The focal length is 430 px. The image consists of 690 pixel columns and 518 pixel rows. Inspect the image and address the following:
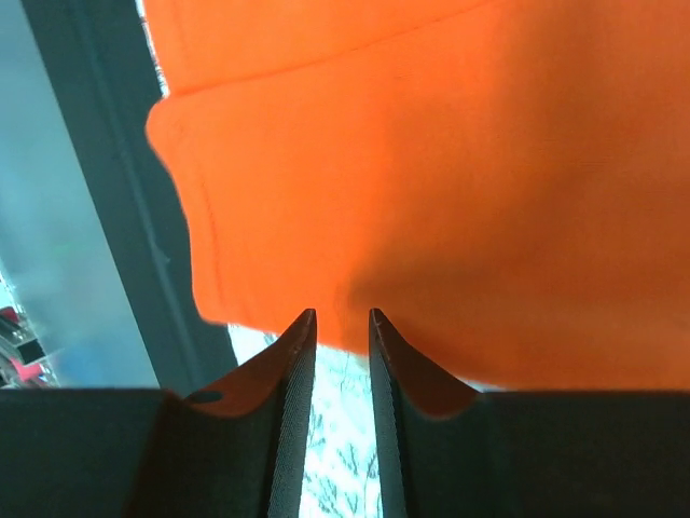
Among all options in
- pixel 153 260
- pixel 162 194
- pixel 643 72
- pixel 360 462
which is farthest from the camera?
pixel 153 260

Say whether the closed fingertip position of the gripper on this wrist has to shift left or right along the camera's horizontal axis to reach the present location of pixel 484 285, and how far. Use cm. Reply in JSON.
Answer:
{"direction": "right", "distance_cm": 4.5}

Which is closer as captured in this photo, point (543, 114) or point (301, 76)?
point (543, 114)

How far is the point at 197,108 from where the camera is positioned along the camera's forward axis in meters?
0.185

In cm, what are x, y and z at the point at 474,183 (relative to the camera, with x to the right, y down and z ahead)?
(3.7, -2.3, 12.2)

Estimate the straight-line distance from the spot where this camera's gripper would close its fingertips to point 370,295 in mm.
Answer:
17

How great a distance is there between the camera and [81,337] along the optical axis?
0.436m

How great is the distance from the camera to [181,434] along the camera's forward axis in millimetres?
41

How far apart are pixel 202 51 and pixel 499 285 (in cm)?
14.8

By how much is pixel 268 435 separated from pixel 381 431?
48 millimetres

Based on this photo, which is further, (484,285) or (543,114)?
(484,285)

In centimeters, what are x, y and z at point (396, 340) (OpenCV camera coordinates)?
(1.3, 2.0, 11.1)

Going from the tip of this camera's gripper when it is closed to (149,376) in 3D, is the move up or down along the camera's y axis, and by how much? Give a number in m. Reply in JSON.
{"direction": "down", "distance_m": 0.074}

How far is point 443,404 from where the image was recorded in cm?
7.1

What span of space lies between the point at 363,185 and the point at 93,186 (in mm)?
226

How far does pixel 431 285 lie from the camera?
0.143m

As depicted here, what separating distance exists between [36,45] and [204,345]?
0.214 meters

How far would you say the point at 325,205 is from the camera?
159 millimetres

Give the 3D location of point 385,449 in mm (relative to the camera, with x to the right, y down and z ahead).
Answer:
(9, 41, 94)

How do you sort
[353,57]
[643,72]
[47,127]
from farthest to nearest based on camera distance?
[47,127]
[353,57]
[643,72]

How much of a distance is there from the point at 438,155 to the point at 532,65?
0.034m

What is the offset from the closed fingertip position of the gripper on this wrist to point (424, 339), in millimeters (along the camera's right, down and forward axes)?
(29, 8, 2)

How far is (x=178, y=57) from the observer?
0.598 feet

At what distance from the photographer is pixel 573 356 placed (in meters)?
0.122

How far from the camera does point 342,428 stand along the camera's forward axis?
20.5cm

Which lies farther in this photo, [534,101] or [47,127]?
[47,127]

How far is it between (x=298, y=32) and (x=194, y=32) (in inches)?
2.27
